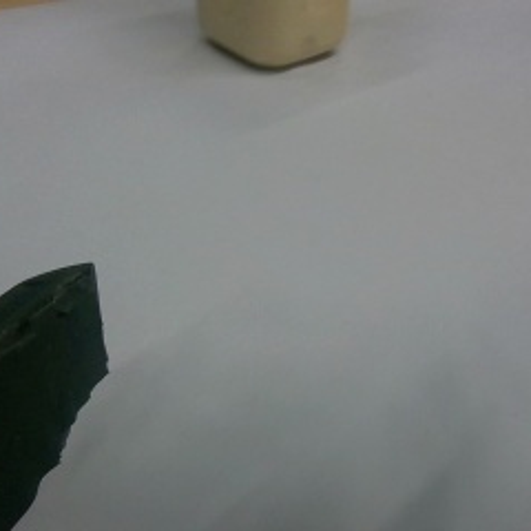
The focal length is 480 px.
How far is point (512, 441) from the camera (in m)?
0.150
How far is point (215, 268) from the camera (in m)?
0.189
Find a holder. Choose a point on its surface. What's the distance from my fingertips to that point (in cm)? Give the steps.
Where the fingertips would meet: pixel (335, 297), depth ~ 11.4 cm
Holder: pixel (275, 34), depth ~ 28.8 cm
Ahead = object depth - fingertip depth = 28.8 - 11.4 = 17.4 cm
Right of the fingertips ~ -2.1 cm
Down from the fingertips ~ -14.7 cm
Total distance = sqrt(ahead**2 + right**2 + down**2) = sqrt(17.4**2 + (-2.1)**2 + (-14.7)**2) = 22.9 cm
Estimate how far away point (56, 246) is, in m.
0.190
